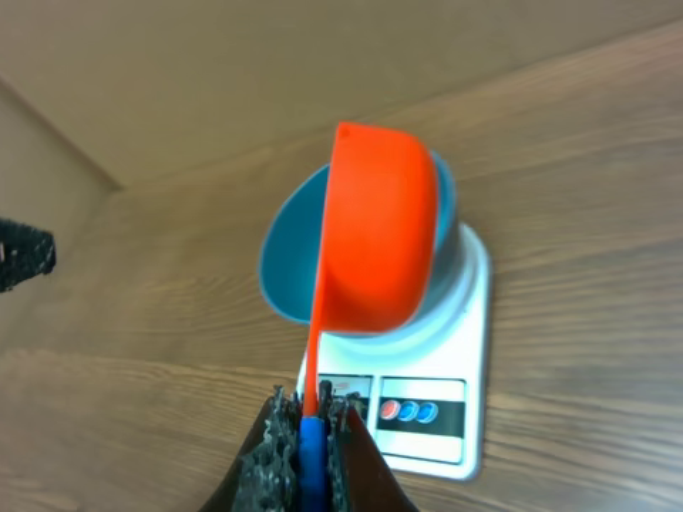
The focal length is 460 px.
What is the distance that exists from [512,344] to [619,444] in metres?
0.089

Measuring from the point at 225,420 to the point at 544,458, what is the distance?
283 millimetres

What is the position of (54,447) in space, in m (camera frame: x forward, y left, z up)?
(0.558, 0.358, -0.239)

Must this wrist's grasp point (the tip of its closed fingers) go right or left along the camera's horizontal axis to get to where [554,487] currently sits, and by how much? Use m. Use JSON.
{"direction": "right", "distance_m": 0.130}

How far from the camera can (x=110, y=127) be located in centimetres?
80.8

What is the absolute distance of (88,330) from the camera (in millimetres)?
686

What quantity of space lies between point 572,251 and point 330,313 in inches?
11.85

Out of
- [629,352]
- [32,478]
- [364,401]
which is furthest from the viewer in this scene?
[32,478]

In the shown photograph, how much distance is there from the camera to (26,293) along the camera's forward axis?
0.853 metres

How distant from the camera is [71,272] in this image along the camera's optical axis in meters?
0.855

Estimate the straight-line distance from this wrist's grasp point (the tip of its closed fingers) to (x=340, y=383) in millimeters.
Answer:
285

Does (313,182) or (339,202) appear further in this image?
(313,182)

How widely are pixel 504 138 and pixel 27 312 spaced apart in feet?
2.900

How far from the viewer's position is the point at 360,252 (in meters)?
0.115

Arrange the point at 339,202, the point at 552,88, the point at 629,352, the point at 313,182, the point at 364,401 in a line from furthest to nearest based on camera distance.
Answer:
the point at 552,88
the point at 313,182
the point at 364,401
the point at 629,352
the point at 339,202

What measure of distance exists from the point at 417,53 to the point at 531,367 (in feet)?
1.256

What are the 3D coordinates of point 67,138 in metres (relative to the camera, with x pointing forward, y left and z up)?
(0.870, 0.533, 0.228)

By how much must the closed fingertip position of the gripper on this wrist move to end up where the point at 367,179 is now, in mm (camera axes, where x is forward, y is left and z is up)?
(23, -11, 54)

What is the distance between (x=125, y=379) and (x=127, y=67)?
0.457m

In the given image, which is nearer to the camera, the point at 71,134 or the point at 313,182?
the point at 313,182

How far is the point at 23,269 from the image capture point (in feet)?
0.609

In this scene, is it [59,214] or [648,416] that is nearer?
[648,416]

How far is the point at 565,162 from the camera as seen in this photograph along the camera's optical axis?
0.412 metres

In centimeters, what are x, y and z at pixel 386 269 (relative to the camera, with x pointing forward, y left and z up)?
(11.6, -1.1, -0.3)

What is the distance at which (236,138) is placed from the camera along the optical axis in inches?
29.23

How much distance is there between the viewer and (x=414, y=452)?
0.315 m

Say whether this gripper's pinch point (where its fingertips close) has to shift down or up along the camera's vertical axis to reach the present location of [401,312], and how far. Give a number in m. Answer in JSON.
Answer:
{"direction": "up", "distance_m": 0.020}
